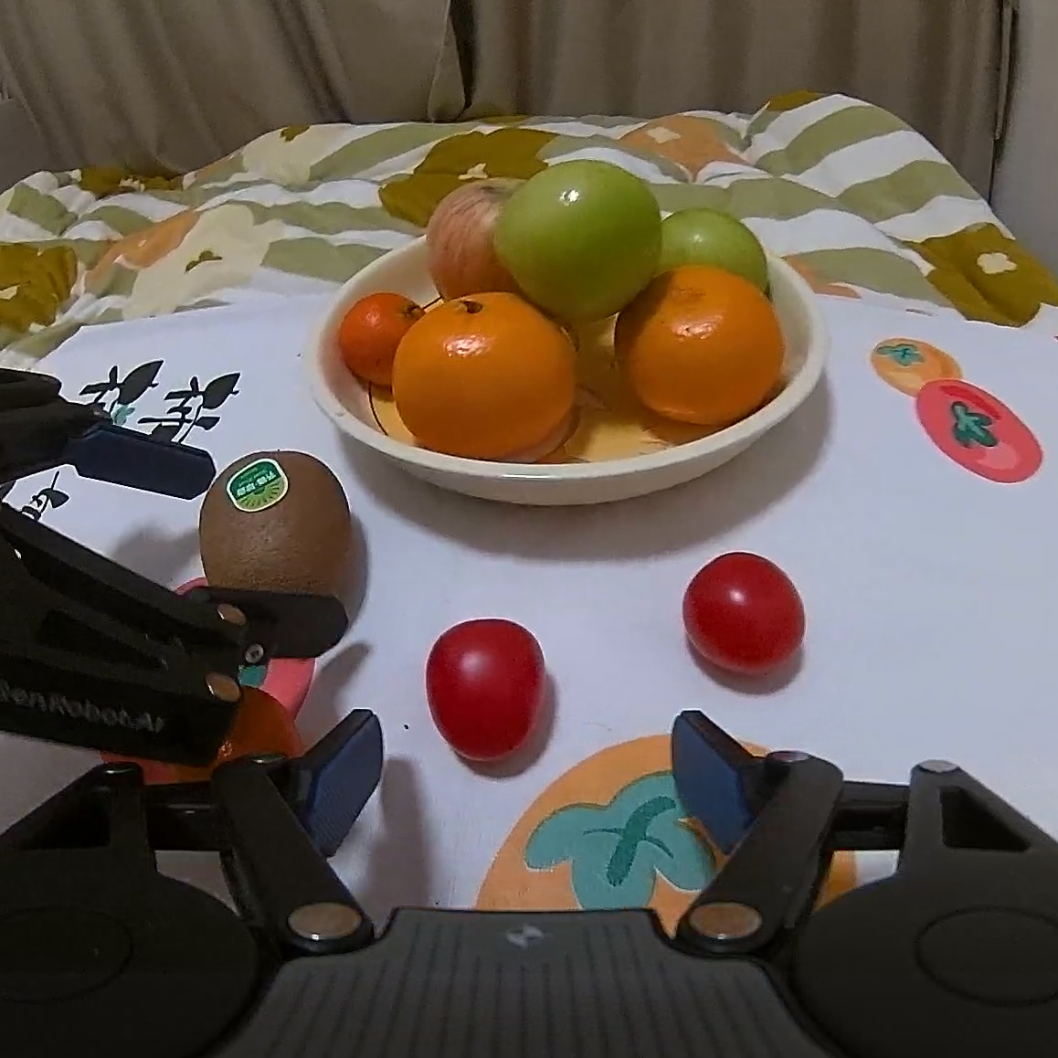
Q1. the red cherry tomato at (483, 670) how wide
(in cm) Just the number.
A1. 2.9

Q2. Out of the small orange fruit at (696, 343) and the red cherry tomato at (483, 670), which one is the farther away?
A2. small orange fruit

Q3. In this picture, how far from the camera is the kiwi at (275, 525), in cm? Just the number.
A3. 18.8

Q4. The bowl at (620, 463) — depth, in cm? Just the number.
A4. 18.7

